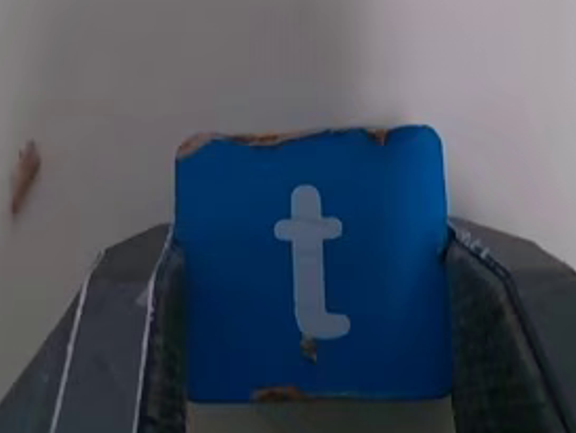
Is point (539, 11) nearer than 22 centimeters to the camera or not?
Yes.
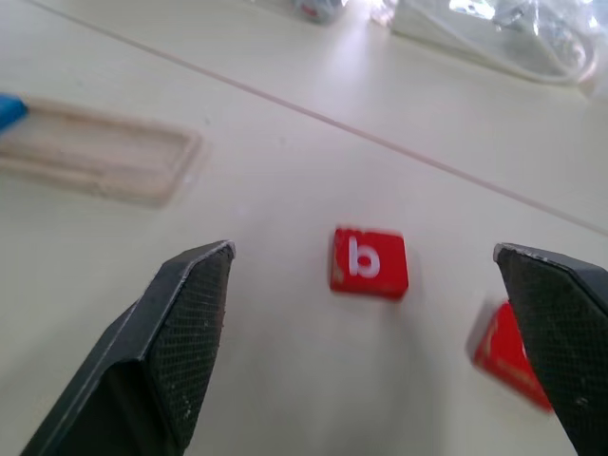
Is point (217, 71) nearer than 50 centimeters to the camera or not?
Yes.
